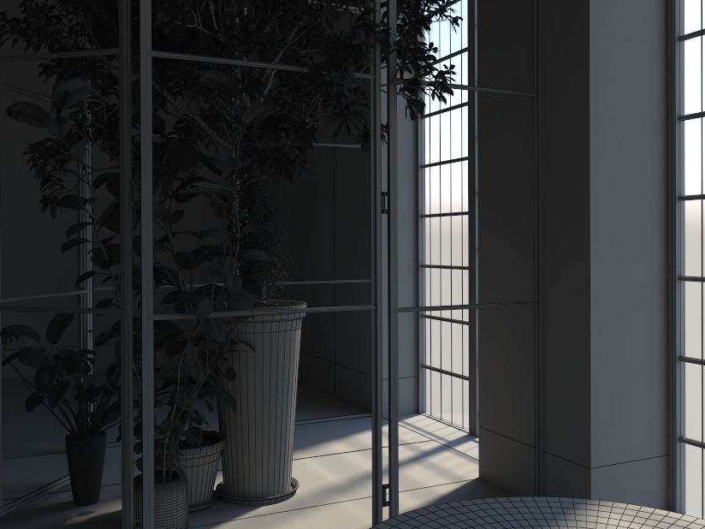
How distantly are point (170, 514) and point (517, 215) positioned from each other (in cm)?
242

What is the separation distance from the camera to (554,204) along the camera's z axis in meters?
3.99

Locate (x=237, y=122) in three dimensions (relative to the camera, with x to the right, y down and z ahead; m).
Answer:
(-0.67, -0.82, 4.42)

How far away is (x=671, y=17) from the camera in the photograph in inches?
154

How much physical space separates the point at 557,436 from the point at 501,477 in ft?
2.01

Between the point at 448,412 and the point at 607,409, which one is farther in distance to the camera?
the point at 448,412

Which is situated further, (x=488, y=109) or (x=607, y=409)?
(x=488, y=109)

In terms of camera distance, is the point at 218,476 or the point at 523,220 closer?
the point at 523,220

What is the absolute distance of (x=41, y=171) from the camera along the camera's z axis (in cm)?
403

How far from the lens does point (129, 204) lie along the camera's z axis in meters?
3.21

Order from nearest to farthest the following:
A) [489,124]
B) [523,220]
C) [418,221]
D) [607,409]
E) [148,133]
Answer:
[148,133] < [607,409] < [523,220] < [489,124] < [418,221]

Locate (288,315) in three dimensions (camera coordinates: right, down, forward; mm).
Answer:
(-353, 282, 4242)

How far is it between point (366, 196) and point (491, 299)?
2277 millimetres

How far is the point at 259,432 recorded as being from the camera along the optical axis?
425 centimetres

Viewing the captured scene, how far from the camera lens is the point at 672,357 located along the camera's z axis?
396 cm

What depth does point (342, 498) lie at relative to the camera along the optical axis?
4.33m

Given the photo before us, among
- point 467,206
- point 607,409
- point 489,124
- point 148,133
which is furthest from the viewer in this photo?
point 467,206

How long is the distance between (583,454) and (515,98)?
198cm

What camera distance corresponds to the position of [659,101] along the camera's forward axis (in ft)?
12.9

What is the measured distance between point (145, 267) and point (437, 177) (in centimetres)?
342

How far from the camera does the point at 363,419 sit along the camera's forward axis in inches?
246

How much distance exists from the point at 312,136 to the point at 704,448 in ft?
8.35

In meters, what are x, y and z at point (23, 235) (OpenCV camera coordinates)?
(-3.59, -0.32, 8.42)
